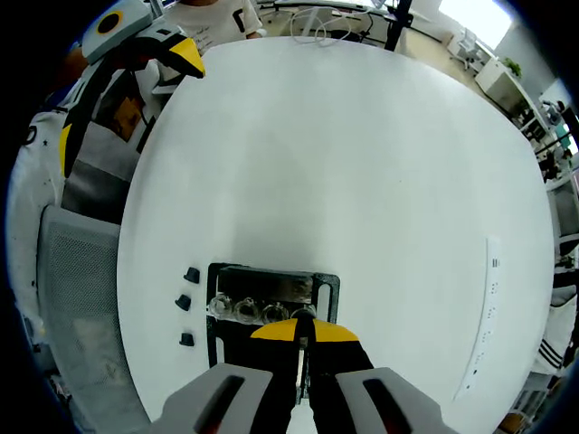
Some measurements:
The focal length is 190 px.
> I'm trying to figure out how much farther back the surface at column 397, row 165 is than the surface at column 217, row 384. Any idea (centimetres)? Answer in a sentence.
The front-to-back separation from the surface at column 217, row 384 back to the surface at column 397, row 165 is 16.9 centimeters.
